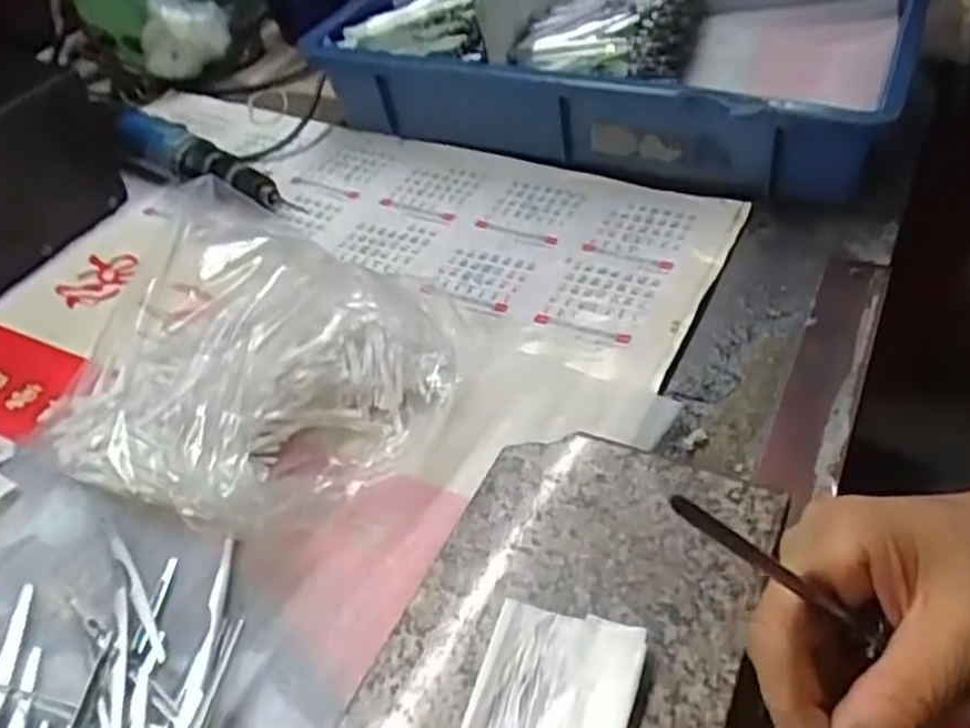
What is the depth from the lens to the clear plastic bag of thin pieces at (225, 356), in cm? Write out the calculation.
Edge pixels: (131, 278), (418, 445)
Physical span across the line of sight ≈ 17.4 cm
Apparent span = sqrt((418 - 131)^2 + (445 - 278)^2) = 332 px
Focal length ≈ 800 px
Distance = focal length * physical span / apparent span = 800 * 17.4 / 332 = 41.9 cm
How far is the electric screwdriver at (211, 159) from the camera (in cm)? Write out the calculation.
Edge pixels: (121, 108), (305, 211)
Physical span across the line of sight ≈ 16.0 cm
Apparent span = sqrt((305 - 121)^2 + (211 - 108)^2) = 211 px
Distance = focal length * physical span / apparent span = 800 * 16.0 / 211 = 60.7 cm
